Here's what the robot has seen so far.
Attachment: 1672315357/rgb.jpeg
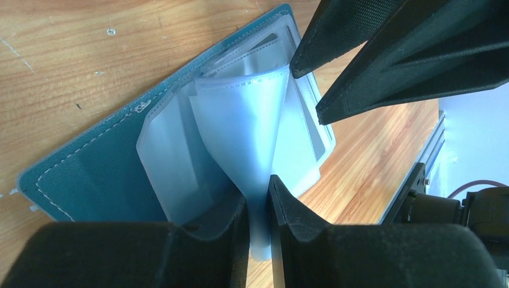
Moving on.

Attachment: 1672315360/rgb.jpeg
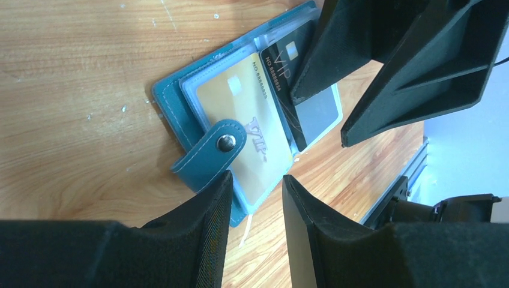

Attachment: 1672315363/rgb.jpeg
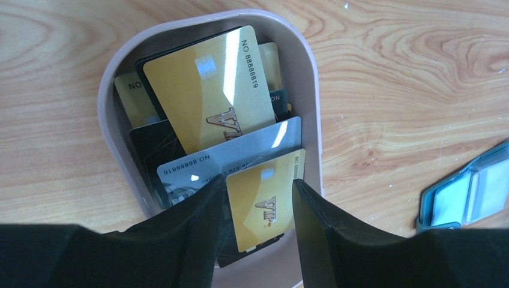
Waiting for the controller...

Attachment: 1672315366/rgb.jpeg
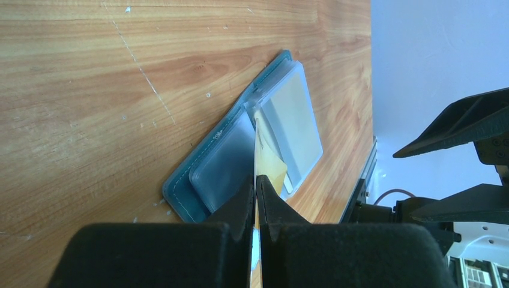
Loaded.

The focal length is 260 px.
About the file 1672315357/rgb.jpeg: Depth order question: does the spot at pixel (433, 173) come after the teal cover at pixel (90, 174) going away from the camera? yes
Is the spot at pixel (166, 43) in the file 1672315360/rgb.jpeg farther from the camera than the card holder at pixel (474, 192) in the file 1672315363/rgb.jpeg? no
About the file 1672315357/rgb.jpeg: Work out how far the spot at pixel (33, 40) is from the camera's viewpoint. approx. 82 mm
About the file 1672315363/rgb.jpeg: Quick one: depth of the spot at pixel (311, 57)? approx. 124 mm
